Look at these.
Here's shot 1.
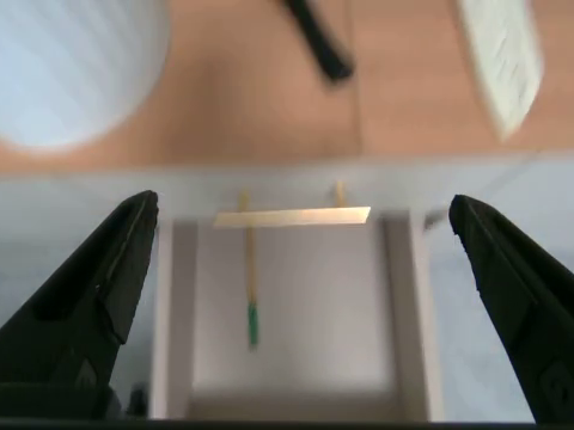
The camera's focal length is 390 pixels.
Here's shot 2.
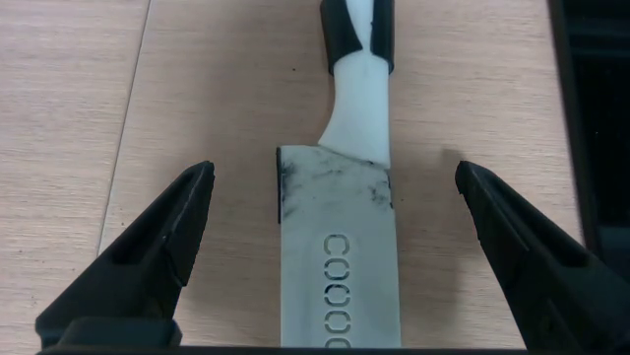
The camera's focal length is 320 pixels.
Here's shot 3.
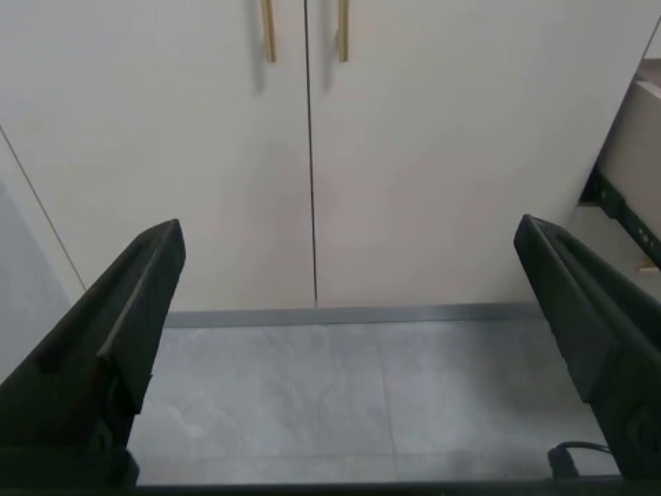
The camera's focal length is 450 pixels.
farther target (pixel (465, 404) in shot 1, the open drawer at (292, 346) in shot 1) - Pixel (465, 404) in shot 1
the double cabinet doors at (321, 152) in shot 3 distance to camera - 63.7 cm
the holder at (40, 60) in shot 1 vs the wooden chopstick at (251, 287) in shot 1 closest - The holder
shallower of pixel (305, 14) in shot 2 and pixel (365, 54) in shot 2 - Pixel (365, 54) in shot 2
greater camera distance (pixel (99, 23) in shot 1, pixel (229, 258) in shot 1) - Pixel (229, 258) in shot 1
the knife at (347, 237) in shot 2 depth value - 11.8 cm
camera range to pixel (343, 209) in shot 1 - 39.4 cm
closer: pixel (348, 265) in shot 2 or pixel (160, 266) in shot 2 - Pixel (160, 266) in shot 2
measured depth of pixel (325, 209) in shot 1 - 38.9 cm
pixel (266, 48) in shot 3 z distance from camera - 51.8 cm
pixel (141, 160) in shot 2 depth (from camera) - 14.0 cm
